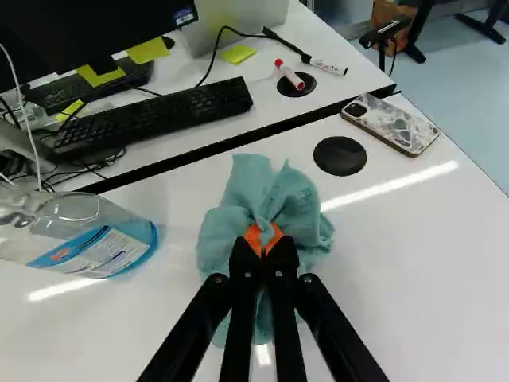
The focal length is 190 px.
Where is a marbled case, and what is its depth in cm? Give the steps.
Position in the image: (398, 128)
Endpoints: (354, 101), (429, 145)
Apparent size = √((429 − 354)² + (145 − 101)²) = 87 px
Actual size ≈ 15.7 cm
Distance from the camera = focal length × actual size ÷ apparent size = 190 × 15.7 ÷ 87 = 34.3 cm
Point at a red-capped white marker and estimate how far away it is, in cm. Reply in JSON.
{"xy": [290, 73], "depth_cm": 43.0}
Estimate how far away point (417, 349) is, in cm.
20.6
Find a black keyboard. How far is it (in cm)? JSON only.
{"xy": [160, 115], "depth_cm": 40.6}
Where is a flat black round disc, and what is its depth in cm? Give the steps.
Position in the image: (339, 156)
Endpoints: (313, 156), (367, 156)
Apparent size = 367 − 313 = 54 px
Actual size ≈ 9.1 cm
Distance from the camera = focal length × actual size ÷ apparent size = 190 × 9.1 ÷ 54 = 32.0 cm
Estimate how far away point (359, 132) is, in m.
0.360
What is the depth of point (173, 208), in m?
0.332
